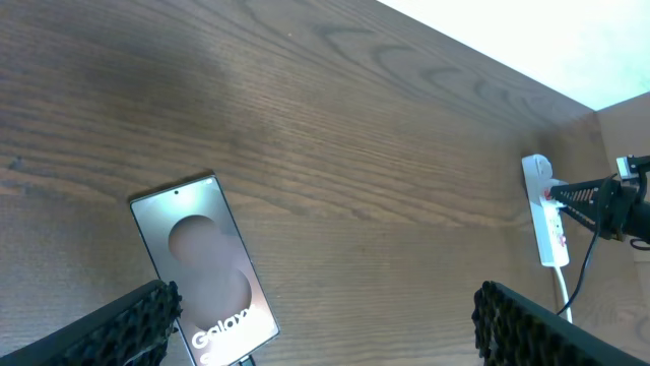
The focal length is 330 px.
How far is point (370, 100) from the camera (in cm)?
45.8
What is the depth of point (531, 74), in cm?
74.1
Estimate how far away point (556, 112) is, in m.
0.779
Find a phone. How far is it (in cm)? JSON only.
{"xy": [190, 235], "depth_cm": 28.9}
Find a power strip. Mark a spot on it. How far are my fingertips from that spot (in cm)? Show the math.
Where the fingertips would meet: at (324, 300), depth: about 9.5 cm
Power strip: at (538, 171), depth: about 60.7 cm
Forward = object depth - fingertip depth = 60.7 - 9.5 = 51.2 cm
Right of the fingertips: about 39.2 cm
Down from the fingertips: about -5.7 cm
Distance = sqrt(forward^2 + right^2 + down^2) = sqrt(51.2^2 + 39.2^2 + (-5.7)^2) = 64.7 cm
